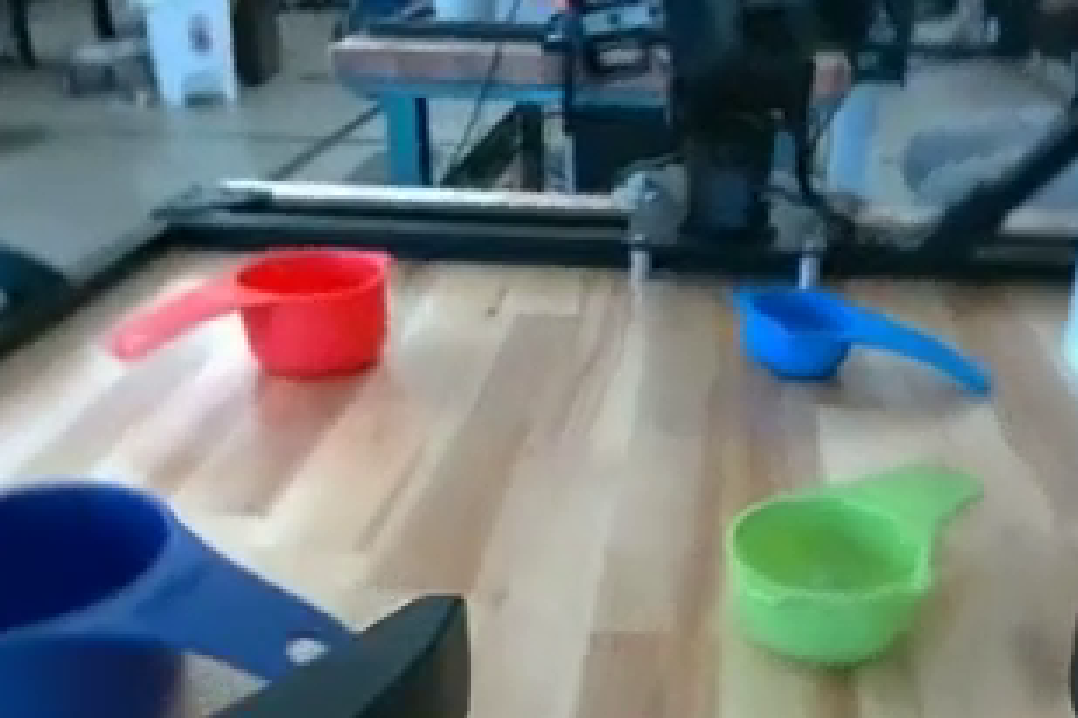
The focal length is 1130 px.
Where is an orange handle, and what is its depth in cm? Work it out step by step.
Position in the image: (200, 304)
Edges: (111, 348), (239, 286)
Apparent size = √((239 − 111)² + (348 − 286)²) = 142 px
Real size ≈ 6.4 cm
Depth = focal length × real size ÷ apparent size = 1130 × 6.4 ÷ 142 = 50.9 cm
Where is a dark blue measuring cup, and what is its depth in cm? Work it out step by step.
Position in the image: (804, 325)
Edges: (742, 330), (951, 345)
Apparent size = √((951 − 742)² + (345 − 330)²) = 210 px
Real size ≈ 10.7 cm
Depth = focal length × real size ÷ apparent size = 1130 × 10.7 ÷ 210 = 57.6 cm
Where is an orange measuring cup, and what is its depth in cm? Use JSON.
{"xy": [308, 294], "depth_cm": 59.8}
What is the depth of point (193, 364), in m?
0.58
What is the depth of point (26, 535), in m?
0.35
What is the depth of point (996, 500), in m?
0.48
